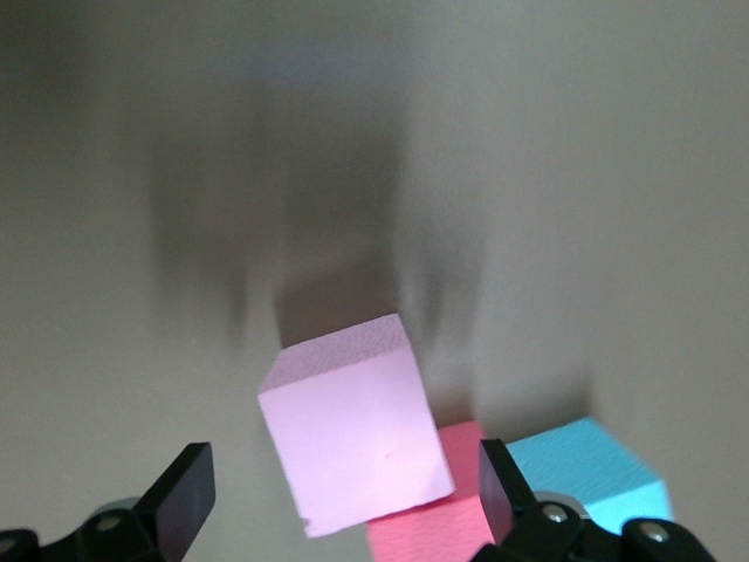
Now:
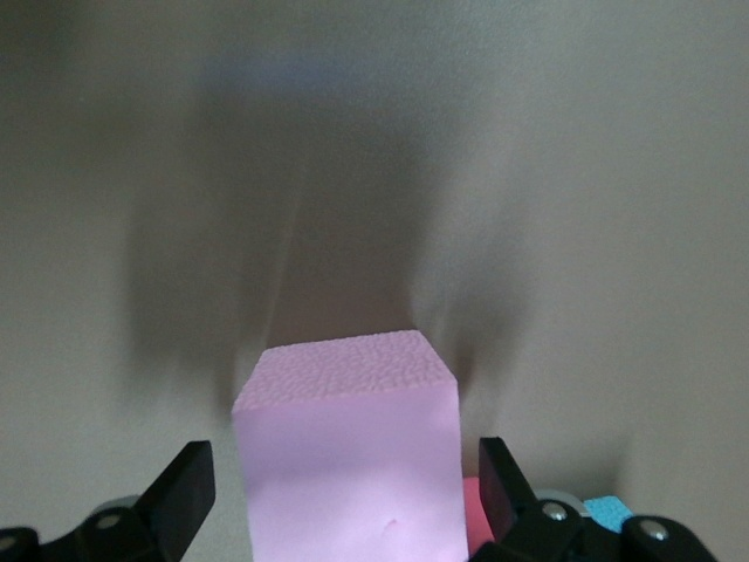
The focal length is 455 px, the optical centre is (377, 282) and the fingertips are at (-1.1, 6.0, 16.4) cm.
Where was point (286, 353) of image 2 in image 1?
[296, 349]
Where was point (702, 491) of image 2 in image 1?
[662, 406]
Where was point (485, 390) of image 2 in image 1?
[456, 345]
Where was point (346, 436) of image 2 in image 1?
[340, 399]
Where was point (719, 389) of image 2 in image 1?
[659, 317]
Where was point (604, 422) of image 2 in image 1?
[565, 359]
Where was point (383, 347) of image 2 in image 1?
[367, 331]
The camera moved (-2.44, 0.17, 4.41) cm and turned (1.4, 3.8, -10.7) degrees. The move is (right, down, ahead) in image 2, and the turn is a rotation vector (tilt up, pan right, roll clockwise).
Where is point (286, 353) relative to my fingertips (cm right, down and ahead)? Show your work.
In image 1: (296, 349)
Lens distortion: small
Corrected for the turn = (296, 349) rotated by (-1.4, -3.8, 10.7) degrees = (252, 342)
Shift in x = 252 - 286 = -34 px
Pixels from centre = 252 - 377 = -125 px
Depth = (focal length * move right - pixels from centre * move ahead) / shift = (455 * (-2.44) - (-125) * 4.41) / (-34) = (-1110.2 - (-551.25)) / (-34) = -558.95 / (-34) = 16.4 cm
Right of the camera = (x - centre x) * depth / focal length = (286 - 377) * 16.4 / 455 = -3.3 cm
Down from the camera = (y - centre y) * depth / focal length = (353 - 282) * 16.4 / 455 = 2.6 cm
Offset = (right, down, depth) - fingertips = (-3.3, 2.6, 16.4) - (-1.1, 6.0, 16.4) = (-2.2, -3.4, 0.0) cm
Between the fingers? no
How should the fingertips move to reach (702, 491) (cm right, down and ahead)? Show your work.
In image 1: (662, 406)
Lens distortion: small
Corrected for the turn = (662, 406) rotated by (-1.4, -3.8, 10.7) degrees = (596, 460)
Shift in x = 596 - 702 = -106 px
Pixels from centre = 596 - 377 = 219 px
Depth = (focal length * move right - pixels from centre * move ahead) / shift = (455 * (-2.44) - 219 * 4.41) / (-106) = (-1110.2 - 965.79) / (-106) = -2075.99 / (-106) = 19.6 cm
Right of the camera ~ 14.2 cm
Down from the camera ~ 9.1 cm
Offset = (right, down, depth) - fingertips = (14.2, 9.1, 19.6) - (-1.1, 6.0, 16.4) = (15.3, 3.1, 3.2) cm
Between the fingers? no
